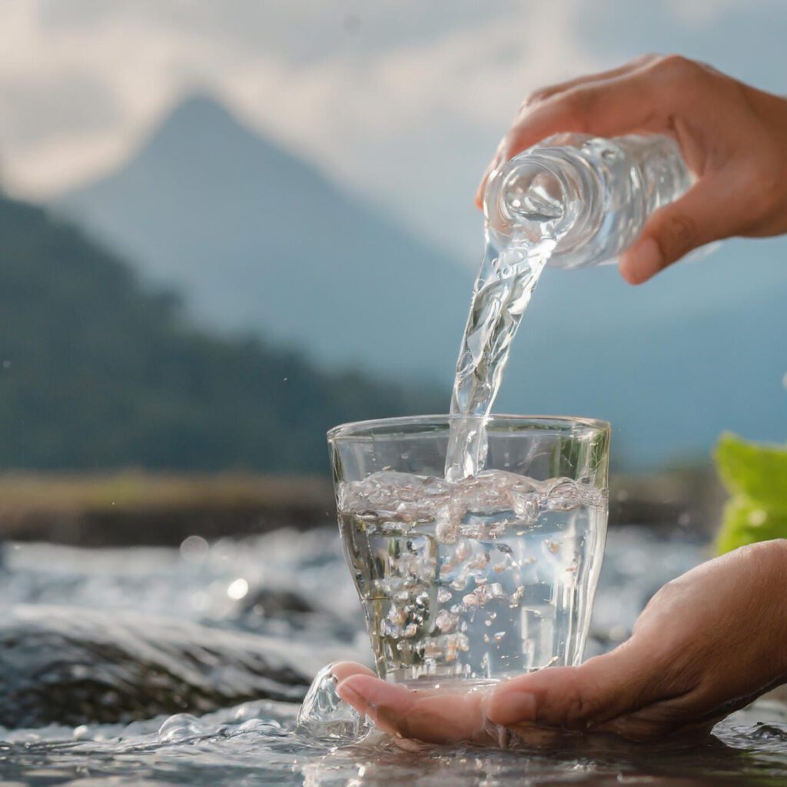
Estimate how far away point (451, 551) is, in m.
0.521
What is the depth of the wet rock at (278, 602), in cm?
106.5
